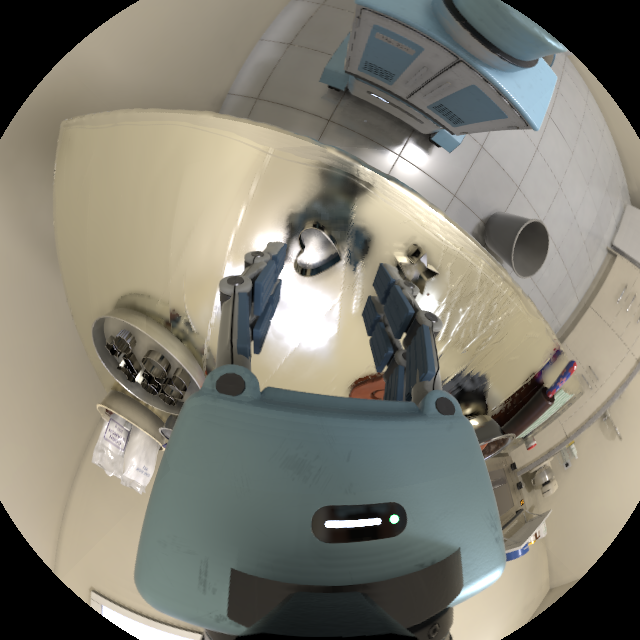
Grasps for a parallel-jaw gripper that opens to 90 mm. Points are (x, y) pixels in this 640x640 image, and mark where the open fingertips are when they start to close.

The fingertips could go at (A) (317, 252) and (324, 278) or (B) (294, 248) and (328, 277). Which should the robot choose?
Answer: A

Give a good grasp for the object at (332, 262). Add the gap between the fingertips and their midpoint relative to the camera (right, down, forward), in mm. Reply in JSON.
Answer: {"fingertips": [[283, 273], [356, 257]], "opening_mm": 66, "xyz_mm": [-1, -47, 187]}

